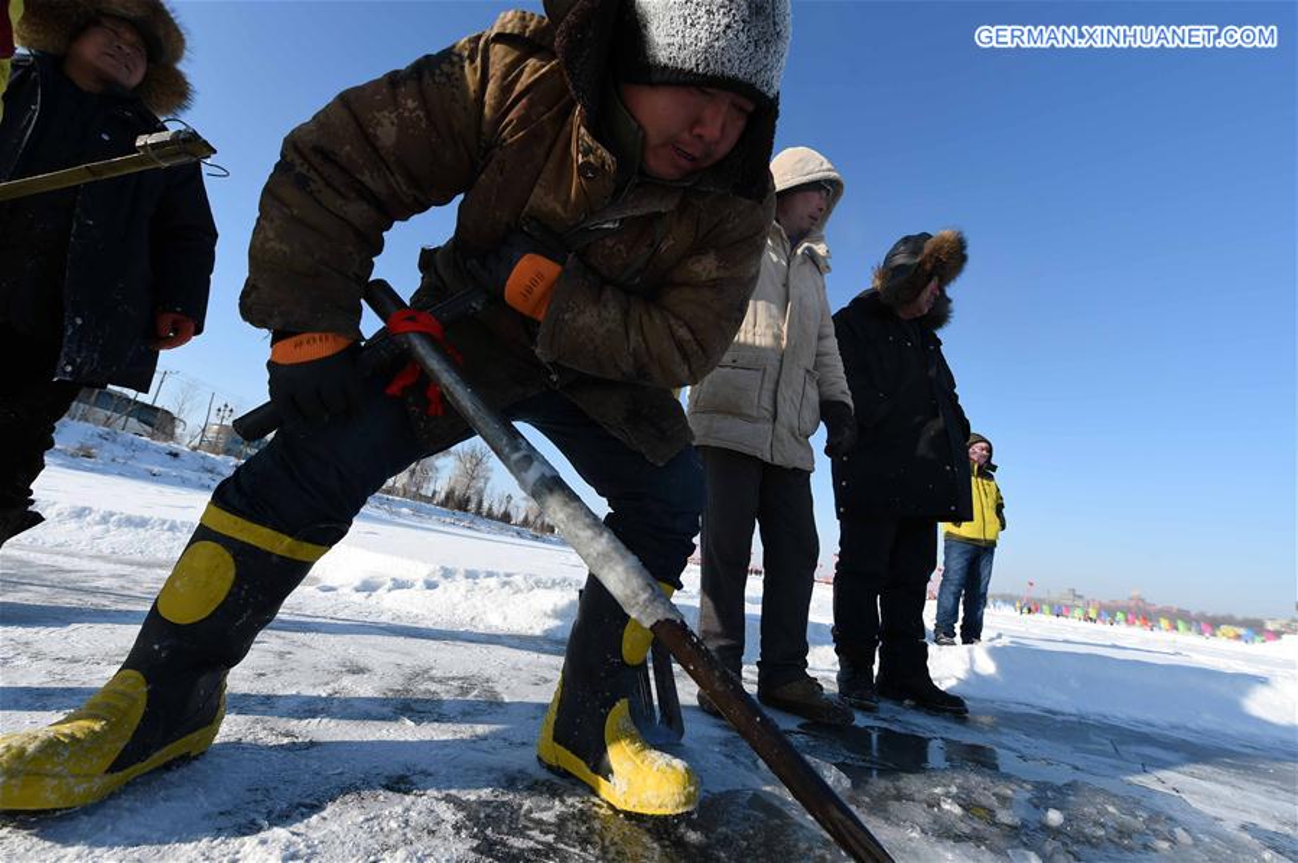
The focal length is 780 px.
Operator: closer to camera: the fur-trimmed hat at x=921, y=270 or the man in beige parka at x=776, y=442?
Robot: the man in beige parka
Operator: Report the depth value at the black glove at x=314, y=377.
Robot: 1.07 meters
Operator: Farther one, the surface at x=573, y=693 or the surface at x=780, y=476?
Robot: the surface at x=780, y=476
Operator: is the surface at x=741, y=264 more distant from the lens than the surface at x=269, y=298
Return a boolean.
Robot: true
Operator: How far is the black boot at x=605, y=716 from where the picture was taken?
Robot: 1.18 meters
